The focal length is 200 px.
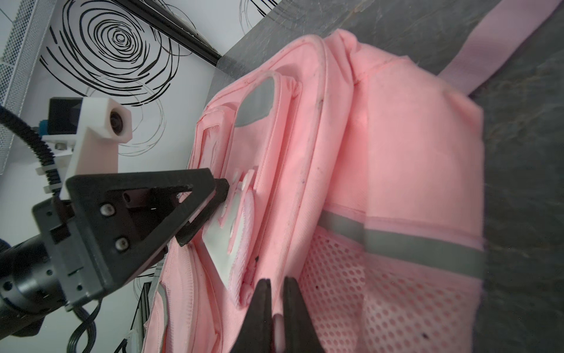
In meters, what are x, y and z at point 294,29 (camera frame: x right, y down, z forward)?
(0.029, -0.204, 0.294)

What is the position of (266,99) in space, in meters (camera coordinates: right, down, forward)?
(-0.007, -0.052, 0.145)

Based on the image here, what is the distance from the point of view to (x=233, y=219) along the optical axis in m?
0.15

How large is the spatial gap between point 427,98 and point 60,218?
0.668 ft

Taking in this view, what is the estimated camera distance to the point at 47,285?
132mm

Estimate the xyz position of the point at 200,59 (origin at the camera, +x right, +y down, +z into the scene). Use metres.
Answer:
(-0.251, -0.359, 0.656)

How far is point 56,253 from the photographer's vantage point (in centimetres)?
11.4

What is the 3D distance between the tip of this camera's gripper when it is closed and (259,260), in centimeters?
2.9

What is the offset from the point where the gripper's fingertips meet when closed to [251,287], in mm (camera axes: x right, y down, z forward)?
(-14, 15, 28)

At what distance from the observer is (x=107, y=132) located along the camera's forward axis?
15.8cm

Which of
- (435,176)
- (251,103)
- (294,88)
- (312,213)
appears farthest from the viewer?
(251,103)

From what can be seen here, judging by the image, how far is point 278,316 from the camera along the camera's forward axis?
0.07m

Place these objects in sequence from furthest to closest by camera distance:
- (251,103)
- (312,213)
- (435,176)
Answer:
1. (251,103)
2. (312,213)
3. (435,176)

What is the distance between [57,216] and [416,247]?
0.19m

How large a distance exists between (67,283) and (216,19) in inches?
24.31

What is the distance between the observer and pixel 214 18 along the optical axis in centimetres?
53.2

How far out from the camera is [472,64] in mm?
117

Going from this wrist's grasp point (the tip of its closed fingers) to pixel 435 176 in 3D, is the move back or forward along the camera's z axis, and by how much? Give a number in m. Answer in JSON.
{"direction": "back", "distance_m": 0.018}

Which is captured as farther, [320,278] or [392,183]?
[320,278]

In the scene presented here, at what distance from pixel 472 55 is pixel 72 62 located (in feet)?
2.48

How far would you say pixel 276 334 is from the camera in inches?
2.67

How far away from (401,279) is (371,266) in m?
0.01

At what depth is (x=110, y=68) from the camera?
21.08 inches

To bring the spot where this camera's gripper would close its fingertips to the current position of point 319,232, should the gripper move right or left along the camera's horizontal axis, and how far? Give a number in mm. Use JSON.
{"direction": "right", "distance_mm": 26}

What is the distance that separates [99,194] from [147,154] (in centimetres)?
57.1

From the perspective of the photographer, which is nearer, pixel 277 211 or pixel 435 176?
pixel 435 176
